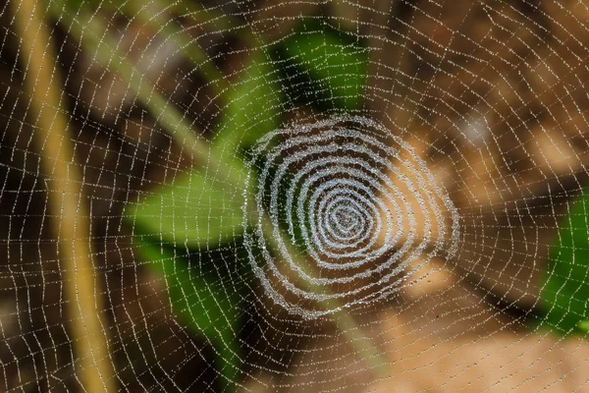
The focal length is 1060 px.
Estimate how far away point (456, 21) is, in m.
0.217
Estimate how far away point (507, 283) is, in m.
0.227
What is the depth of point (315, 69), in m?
0.216
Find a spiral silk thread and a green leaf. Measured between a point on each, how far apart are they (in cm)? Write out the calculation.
Spiral silk thread: pixel (342, 213), depth ≈ 23.3 cm
Green leaf: pixel (200, 302), depth ≈ 22.7 cm
Offset across the image ≈ 3.6 cm
Depth offset = 23.3 - 22.7 = 0.6 cm
Total distance = sqrt(offset across the image^2 + depth offset^2) = sqrt(3.6^2 + 0.6^2) = 3.6 cm
